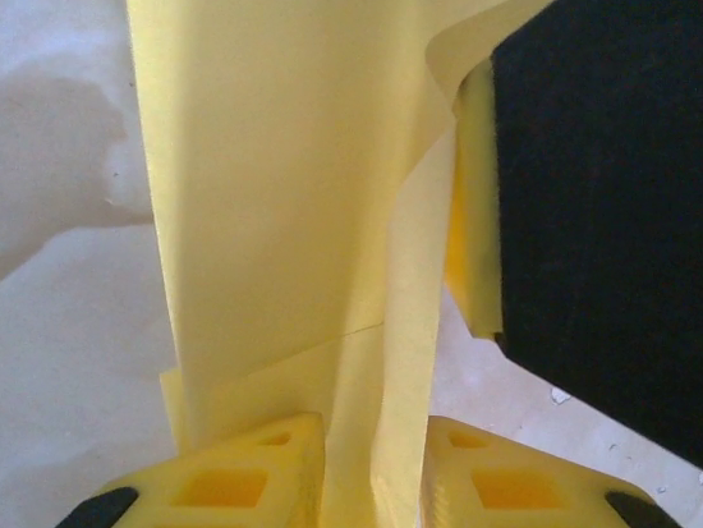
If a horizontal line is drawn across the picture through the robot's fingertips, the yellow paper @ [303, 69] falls above it.
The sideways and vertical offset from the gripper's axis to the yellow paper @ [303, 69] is 13 mm left and 62 mm up.
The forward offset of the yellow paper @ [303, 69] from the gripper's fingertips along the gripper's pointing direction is 30 mm.
